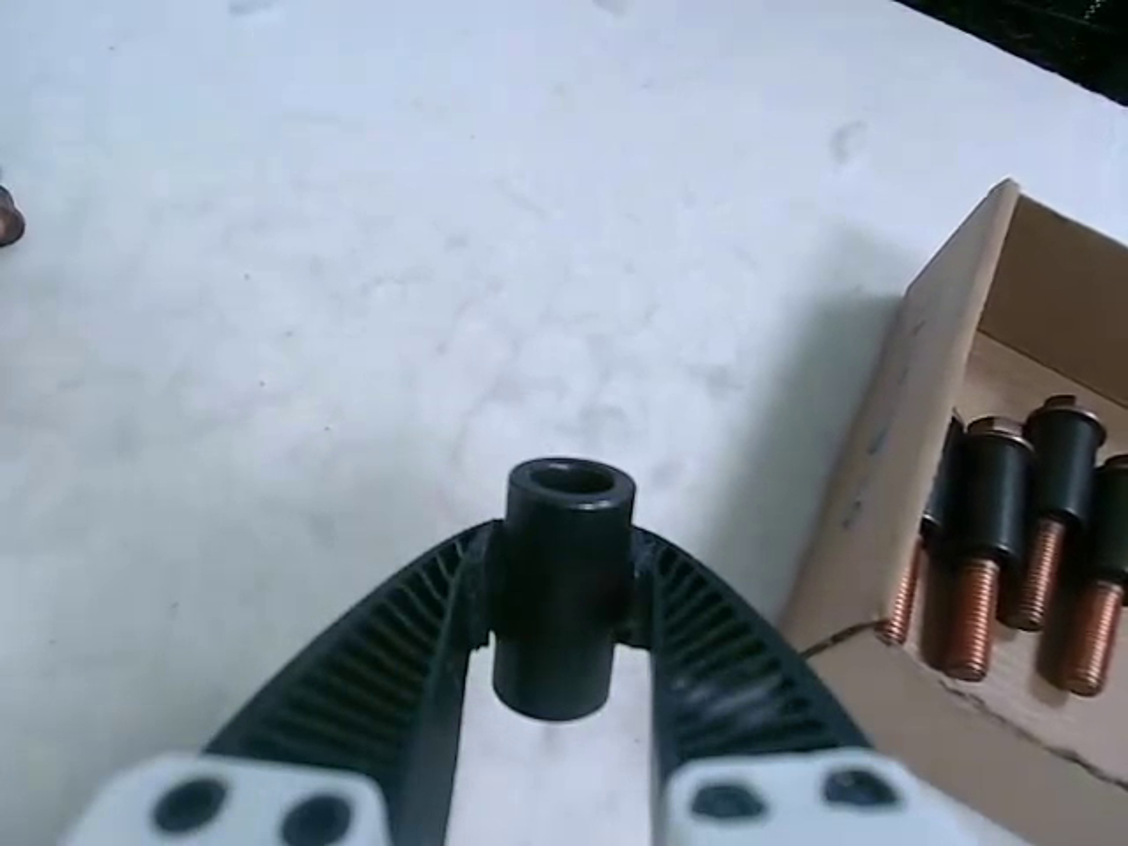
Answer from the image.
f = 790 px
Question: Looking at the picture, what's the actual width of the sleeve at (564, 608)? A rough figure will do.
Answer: about 2 centimetres

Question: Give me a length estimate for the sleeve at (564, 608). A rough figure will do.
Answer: about 4 centimetres

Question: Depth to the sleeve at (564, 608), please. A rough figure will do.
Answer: about 12 centimetres

